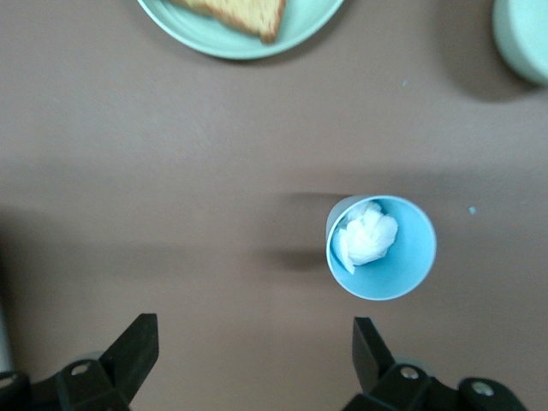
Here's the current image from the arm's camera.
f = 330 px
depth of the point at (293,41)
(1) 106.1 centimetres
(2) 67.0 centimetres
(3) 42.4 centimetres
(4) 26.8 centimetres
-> (4) 26.8 centimetres
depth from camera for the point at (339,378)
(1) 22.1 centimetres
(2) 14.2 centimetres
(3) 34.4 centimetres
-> (3) 34.4 centimetres
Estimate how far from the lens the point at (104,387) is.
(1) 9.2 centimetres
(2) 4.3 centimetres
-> (1) 9.2 centimetres
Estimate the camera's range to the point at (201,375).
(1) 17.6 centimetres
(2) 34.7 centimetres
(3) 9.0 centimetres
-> (2) 34.7 centimetres
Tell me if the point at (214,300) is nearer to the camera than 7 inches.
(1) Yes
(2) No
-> (2) No
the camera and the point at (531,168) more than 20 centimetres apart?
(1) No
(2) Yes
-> (2) Yes
